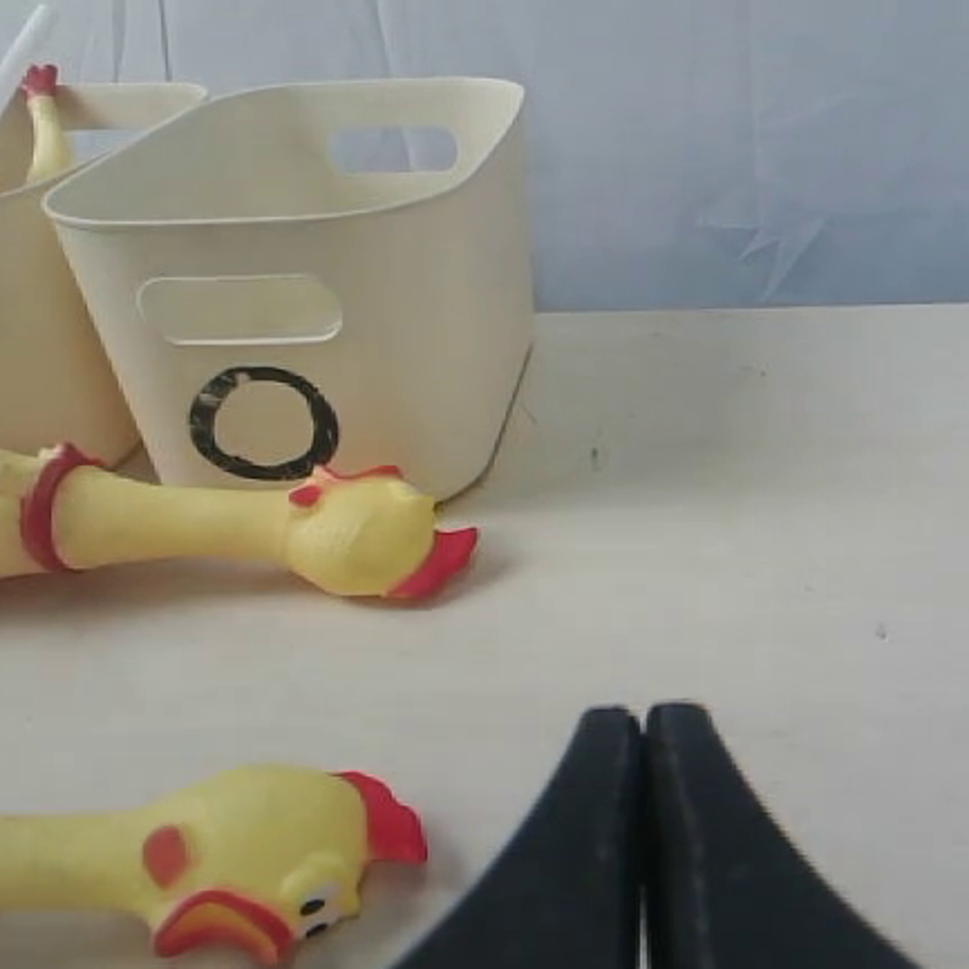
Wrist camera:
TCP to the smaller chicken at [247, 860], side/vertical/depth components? Left 4.2 inches, then down 5.1 inches, then forward 5.9 inches
